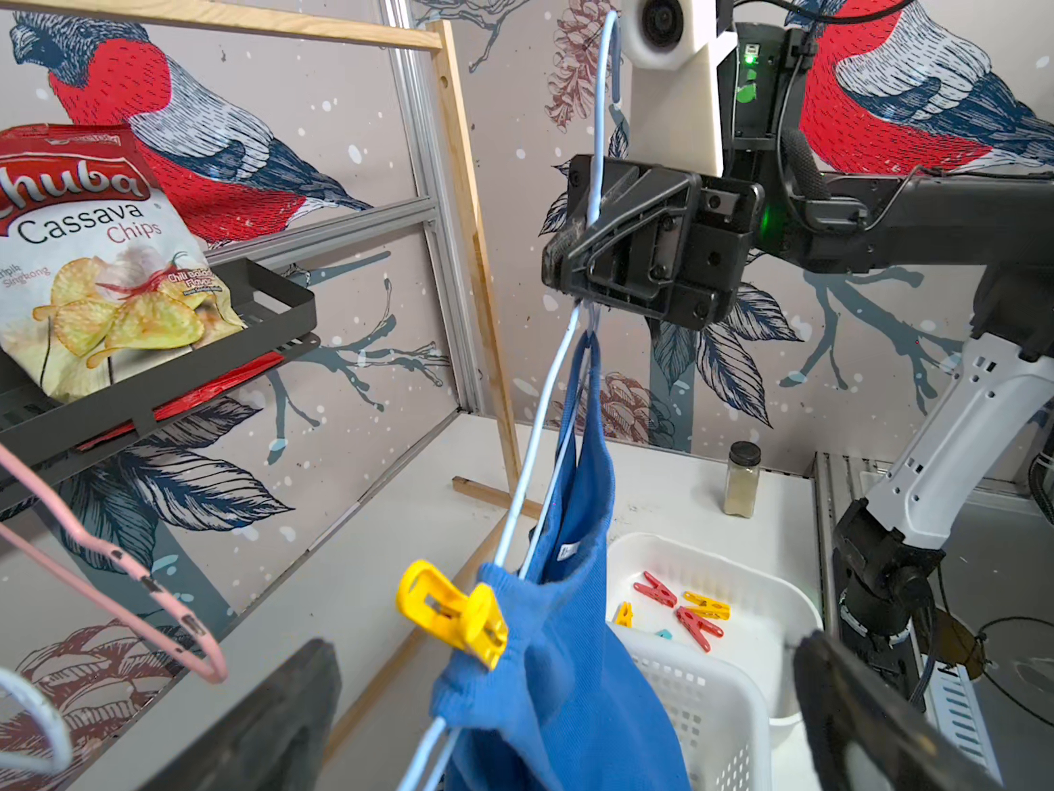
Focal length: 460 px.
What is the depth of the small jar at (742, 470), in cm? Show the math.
Physical span ≈ 11.1 cm
Endpoints: (738, 516), (746, 441)
Apparent span = sqrt((746 - 738)^2 + (516 - 441)^2) = 75 px
Depth = focal length * physical span / apparent span = 460 * 11.1 / 75 = 68.1 cm
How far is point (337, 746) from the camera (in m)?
0.476
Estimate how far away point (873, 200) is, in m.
0.288
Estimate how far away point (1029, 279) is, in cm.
35.2
